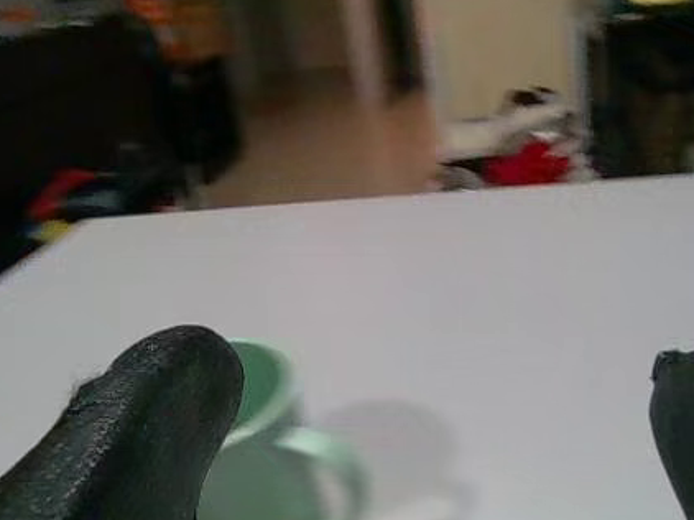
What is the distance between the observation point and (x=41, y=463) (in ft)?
0.212

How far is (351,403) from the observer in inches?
14.89

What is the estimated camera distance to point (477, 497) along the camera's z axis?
29.8cm

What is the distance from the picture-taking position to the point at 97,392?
76 mm

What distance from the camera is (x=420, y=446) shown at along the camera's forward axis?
1.103ft

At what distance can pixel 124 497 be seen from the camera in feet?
0.213

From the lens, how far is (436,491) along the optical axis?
306mm

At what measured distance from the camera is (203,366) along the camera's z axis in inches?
3.57

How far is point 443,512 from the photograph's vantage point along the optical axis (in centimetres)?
29.4
